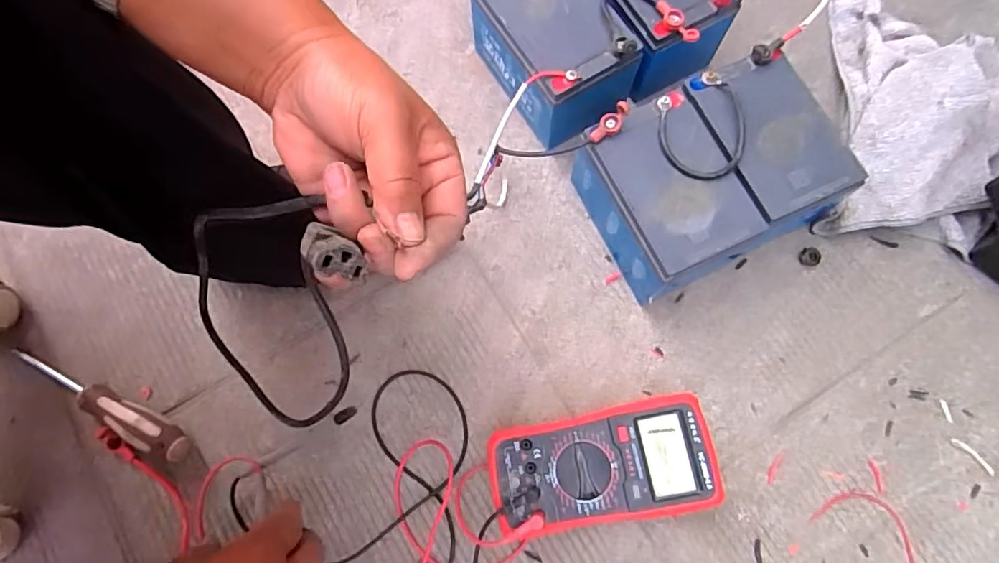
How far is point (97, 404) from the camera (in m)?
0.498
